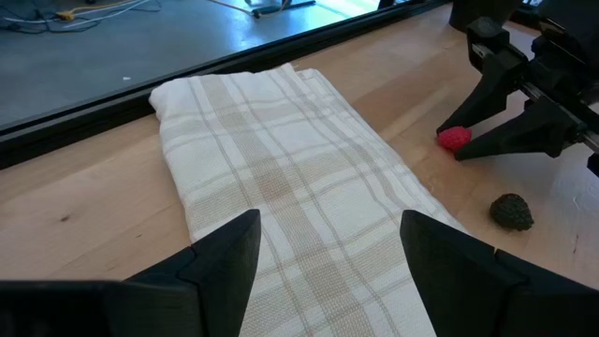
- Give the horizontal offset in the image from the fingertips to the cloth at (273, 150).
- left 33 mm
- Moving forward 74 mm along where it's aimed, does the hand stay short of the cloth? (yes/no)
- yes
